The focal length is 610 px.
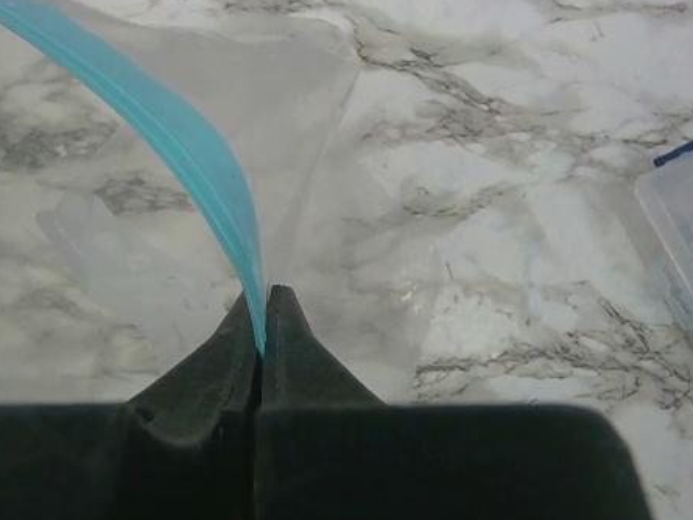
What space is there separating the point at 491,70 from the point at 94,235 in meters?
0.275

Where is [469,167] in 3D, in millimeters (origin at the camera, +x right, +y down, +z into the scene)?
(78, -59, 394)

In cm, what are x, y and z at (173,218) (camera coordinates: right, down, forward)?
(-10.5, -2.5, 36.5)

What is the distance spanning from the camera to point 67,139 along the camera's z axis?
36.2 centimetres

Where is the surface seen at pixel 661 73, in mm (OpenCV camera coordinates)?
(212, -126, 422)

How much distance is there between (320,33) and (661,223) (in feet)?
0.779

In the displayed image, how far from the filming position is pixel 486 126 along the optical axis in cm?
40.0

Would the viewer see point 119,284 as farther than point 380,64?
No

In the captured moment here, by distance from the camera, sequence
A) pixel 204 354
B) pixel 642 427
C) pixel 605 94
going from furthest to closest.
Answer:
pixel 605 94 → pixel 642 427 → pixel 204 354

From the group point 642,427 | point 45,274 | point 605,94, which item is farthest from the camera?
point 605,94

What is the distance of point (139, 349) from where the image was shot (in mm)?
352

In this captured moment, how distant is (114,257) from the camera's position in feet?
1.170

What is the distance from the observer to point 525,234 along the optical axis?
393 mm

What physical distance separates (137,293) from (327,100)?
16.8 cm

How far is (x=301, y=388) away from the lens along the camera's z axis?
0.086 m

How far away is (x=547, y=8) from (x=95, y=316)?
0.357 m

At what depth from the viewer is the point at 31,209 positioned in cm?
35.4

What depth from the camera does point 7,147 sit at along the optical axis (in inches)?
14.03

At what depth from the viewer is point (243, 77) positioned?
38.1 cm

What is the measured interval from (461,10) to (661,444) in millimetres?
300

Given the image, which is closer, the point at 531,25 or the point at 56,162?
the point at 56,162

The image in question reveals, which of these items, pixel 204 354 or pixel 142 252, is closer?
pixel 204 354

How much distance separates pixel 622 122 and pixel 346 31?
0.192 meters
